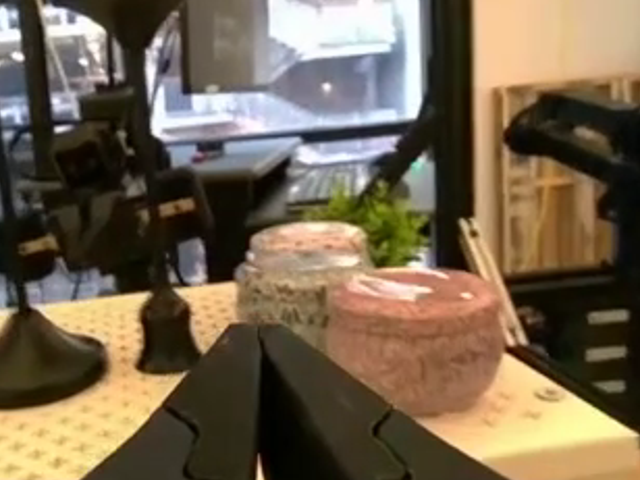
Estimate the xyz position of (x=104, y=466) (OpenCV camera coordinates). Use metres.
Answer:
(-0.019, 0.021, 0.058)

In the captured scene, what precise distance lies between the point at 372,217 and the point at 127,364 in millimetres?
436

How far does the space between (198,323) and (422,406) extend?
15.7cm

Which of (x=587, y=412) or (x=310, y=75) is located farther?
(x=310, y=75)

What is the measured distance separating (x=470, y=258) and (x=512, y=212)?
10.267 ft

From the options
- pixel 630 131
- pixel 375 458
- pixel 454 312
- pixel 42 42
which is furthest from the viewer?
pixel 42 42

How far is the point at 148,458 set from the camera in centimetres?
6.2

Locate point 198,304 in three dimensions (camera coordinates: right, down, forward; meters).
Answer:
(-0.073, 0.039, 0.398)

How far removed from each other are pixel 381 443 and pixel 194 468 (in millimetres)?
19

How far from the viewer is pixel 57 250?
0.560m

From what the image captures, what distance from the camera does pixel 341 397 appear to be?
79mm

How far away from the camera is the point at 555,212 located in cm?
383.0

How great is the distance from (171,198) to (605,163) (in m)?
0.594

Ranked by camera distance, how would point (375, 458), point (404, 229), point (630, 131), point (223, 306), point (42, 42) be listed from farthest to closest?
1. point (42, 42)
2. point (630, 131)
3. point (404, 229)
4. point (223, 306)
5. point (375, 458)

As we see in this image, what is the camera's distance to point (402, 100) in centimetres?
381.7

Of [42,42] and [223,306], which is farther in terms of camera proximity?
[42,42]

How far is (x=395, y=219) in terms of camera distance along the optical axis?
71.9cm

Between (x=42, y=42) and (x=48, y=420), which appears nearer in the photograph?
(x=48, y=420)

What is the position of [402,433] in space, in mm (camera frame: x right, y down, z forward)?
(8, 20, 71)

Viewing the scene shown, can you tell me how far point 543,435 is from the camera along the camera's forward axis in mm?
236

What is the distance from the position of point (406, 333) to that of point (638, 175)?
720 millimetres

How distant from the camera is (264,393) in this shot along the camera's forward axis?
8.7 cm

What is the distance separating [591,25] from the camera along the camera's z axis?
3600 mm
